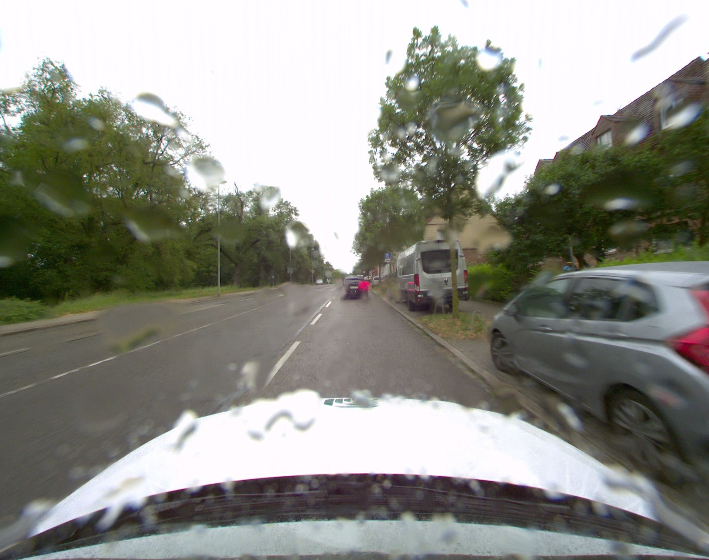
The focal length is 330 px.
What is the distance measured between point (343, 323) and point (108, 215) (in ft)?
87.4

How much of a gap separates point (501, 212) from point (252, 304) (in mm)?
12945

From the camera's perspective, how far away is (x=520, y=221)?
12299 mm

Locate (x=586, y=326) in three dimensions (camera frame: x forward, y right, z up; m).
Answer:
(3.12, 2.14, -0.42)

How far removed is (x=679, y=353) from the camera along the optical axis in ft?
7.21

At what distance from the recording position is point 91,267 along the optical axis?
3015 cm

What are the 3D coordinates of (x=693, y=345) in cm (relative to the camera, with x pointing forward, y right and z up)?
(223, 220, -42)

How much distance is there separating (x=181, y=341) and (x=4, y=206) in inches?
1181

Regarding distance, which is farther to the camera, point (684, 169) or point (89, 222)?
point (89, 222)

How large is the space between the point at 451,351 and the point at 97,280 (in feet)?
106

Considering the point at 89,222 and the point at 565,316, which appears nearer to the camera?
the point at 565,316

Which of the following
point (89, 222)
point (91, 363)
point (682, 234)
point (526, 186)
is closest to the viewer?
point (91, 363)

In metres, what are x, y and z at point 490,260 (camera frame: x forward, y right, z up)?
(13.57, 5.50, 0.80)

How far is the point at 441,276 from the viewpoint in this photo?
39.2 feet

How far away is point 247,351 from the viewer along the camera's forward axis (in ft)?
21.9

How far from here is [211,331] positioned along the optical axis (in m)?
9.28

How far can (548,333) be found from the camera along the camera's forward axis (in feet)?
12.1

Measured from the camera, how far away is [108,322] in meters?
12.7

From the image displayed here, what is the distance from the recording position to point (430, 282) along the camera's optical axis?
1196 cm

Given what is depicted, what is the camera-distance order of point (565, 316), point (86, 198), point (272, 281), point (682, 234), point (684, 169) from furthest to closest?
point (272, 281) > point (86, 198) > point (682, 234) > point (684, 169) > point (565, 316)

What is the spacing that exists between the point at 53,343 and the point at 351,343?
774cm

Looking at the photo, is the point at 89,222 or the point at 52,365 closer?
the point at 52,365

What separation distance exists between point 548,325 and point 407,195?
777cm
